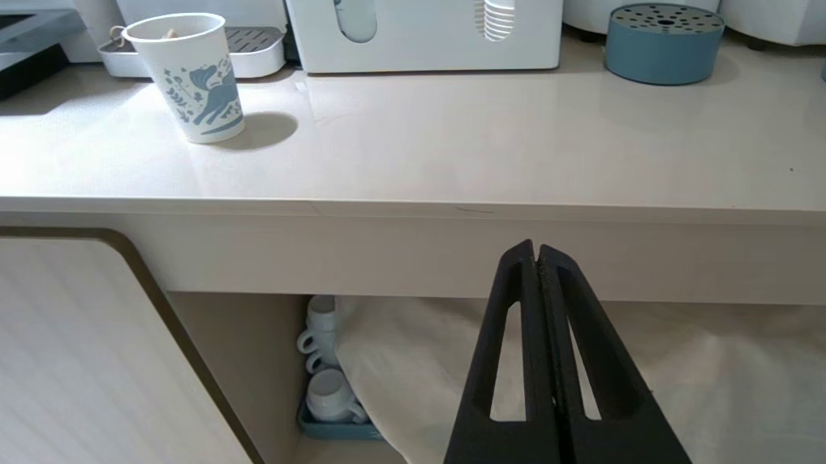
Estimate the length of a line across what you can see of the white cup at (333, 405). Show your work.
Real size ≈ 8.1 cm
Opposite edges: (315, 374), (343, 422)
Apparent size = √((343 − 315)² + (422 − 374)²) = 56 px
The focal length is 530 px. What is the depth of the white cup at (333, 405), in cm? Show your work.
Distance = focal length × real size / apparent size = 530 × 8.1 / 56 = 76.7 cm
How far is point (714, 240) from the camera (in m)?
0.40
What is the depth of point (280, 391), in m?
0.72
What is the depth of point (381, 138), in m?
0.46
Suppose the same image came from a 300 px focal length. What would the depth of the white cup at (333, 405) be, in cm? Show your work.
Distance = focal length × real size / apparent size = 300 × 8.1 / 56 = 43.4 cm
